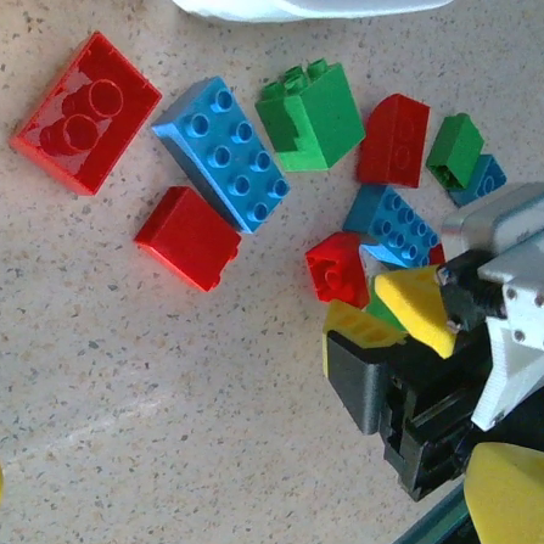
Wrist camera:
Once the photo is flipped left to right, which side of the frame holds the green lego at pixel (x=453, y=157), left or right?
Left.
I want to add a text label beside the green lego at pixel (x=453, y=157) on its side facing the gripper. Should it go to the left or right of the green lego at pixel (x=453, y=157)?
Left.
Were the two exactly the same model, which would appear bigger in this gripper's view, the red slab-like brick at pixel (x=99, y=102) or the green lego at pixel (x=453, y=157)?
The red slab-like brick.
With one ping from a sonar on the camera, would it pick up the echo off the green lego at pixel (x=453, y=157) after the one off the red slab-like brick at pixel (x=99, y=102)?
Yes.
